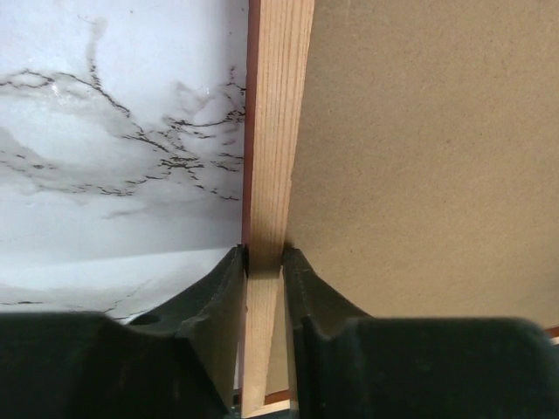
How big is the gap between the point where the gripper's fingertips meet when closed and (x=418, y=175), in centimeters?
7.6

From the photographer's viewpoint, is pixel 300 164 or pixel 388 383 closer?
pixel 388 383

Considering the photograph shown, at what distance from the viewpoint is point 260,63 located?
99 millimetres

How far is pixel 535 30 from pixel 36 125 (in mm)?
175

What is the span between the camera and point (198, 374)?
6.6 cm

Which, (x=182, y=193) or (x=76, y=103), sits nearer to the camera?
(x=76, y=103)

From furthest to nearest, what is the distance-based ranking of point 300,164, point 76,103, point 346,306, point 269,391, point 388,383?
point 269,391 → point 300,164 → point 76,103 → point 346,306 → point 388,383

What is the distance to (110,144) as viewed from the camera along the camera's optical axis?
4.53 inches

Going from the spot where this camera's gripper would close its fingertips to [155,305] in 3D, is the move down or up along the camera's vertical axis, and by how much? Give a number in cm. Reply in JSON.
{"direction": "down", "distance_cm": 2.7}

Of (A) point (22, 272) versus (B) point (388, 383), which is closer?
(B) point (388, 383)

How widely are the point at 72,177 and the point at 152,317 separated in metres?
0.072

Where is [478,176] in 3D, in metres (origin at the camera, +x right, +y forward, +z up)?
(0.093, 0.161, 0.018)

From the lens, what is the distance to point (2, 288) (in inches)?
5.48

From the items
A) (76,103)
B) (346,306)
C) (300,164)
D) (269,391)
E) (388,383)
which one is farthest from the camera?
(269,391)

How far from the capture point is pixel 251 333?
0.539 feet

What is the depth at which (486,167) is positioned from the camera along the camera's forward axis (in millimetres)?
158

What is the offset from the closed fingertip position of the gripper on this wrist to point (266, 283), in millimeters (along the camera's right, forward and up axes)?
(0, -2, -11)

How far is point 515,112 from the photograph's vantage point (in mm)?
143

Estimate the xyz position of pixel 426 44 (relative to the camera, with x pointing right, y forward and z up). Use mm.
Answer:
(50, 117, 58)

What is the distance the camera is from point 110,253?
5.60 inches

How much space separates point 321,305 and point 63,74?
0.324 ft

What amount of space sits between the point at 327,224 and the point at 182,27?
3.74 inches

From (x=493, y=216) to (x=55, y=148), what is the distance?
0.663ft

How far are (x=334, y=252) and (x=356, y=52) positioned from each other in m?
0.090

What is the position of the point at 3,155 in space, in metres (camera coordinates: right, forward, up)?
(-0.089, 0.109, 0.019)

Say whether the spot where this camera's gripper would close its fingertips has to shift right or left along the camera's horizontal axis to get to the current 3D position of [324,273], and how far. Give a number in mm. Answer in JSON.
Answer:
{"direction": "right", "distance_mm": 28}

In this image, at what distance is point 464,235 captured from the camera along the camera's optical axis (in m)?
0.186
